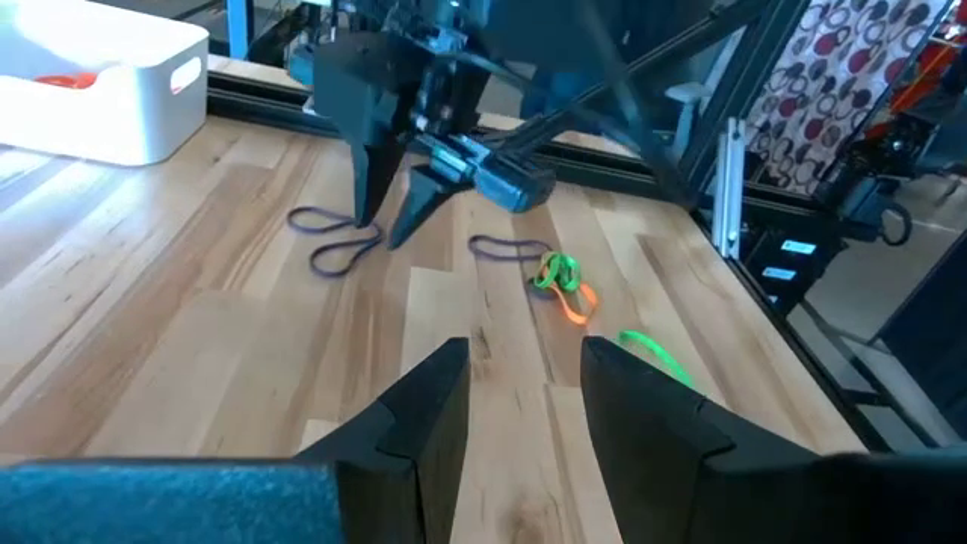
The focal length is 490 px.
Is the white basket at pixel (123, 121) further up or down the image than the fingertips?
The white basket at pixel (123, 121) is further up in the image.

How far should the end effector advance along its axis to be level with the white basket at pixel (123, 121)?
Approx. 28.2 centimetres.

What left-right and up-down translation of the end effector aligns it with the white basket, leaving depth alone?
Adjust 28.3 centimetres to the left and 4.1 centimetres up.

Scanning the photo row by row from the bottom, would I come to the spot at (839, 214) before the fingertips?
No.

